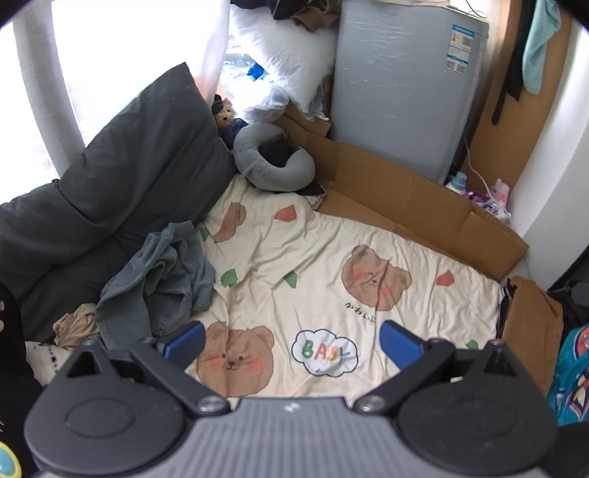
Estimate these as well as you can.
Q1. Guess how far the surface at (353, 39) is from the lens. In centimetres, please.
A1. Roughly 60.1 centimetres from the viewpoint.

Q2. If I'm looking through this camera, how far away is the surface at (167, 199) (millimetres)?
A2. The depth is 689 millimetres.

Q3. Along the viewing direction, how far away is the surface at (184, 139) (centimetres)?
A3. I'd estimate 65.5 centimetres.

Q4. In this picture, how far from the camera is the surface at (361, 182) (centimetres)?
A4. It's 92.2 centimetres away.

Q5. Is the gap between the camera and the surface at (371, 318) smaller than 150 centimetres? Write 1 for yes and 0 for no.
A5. 1

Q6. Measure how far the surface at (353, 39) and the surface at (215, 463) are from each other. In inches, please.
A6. Best guess: 36.2 inches.

